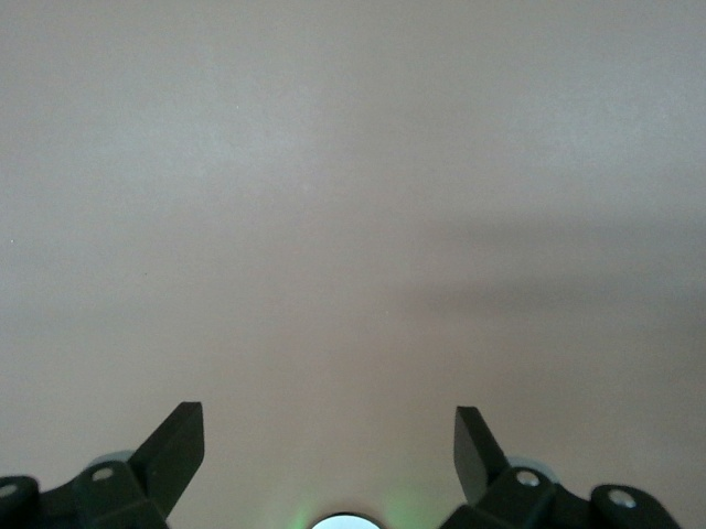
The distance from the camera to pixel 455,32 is 21 in.
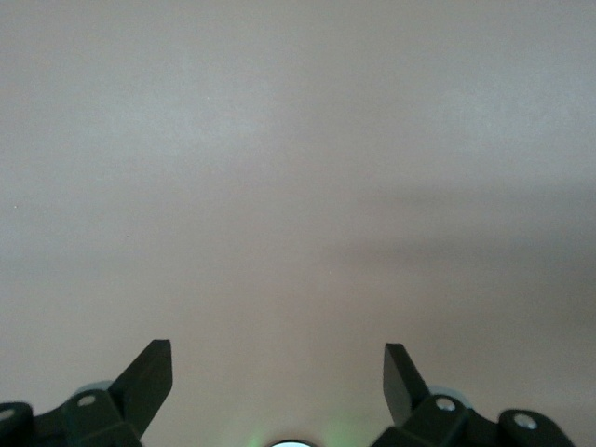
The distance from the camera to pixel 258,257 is 24 in.
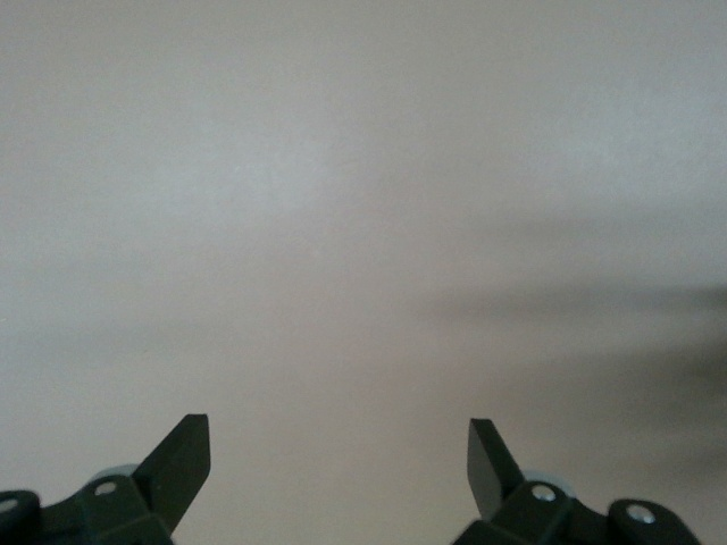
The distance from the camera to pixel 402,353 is 22 in.
